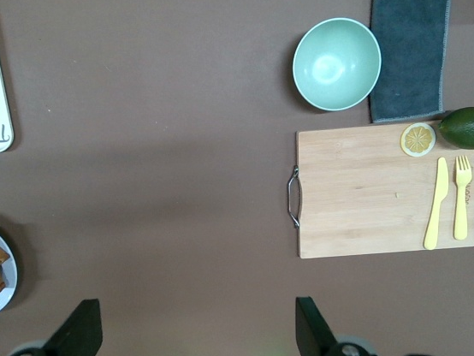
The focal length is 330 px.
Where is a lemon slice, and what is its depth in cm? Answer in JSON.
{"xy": [417, 140], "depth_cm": 56.1}
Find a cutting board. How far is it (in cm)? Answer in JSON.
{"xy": [368, 193], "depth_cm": 58.7}
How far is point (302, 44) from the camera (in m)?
0.50
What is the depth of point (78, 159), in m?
0.58
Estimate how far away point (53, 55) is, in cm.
54.1
